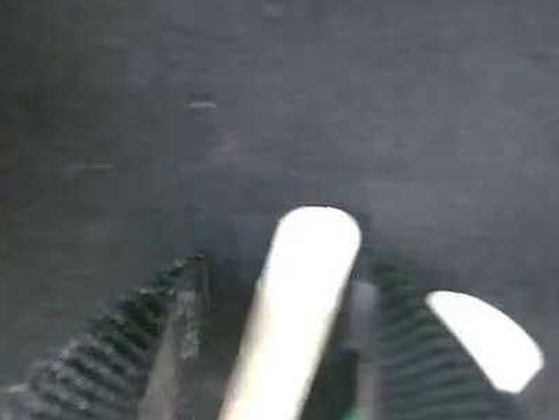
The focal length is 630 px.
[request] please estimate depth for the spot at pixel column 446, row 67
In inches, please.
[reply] 4.0 in
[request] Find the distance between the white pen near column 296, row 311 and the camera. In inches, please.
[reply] 4.6 in
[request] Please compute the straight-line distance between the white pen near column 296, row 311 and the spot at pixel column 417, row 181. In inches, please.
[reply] 1.3 in
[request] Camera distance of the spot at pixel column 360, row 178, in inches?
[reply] 4.3 in
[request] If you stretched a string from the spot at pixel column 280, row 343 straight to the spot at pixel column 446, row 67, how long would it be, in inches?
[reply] 2.3 in
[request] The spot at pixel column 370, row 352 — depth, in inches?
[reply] 3.9 in
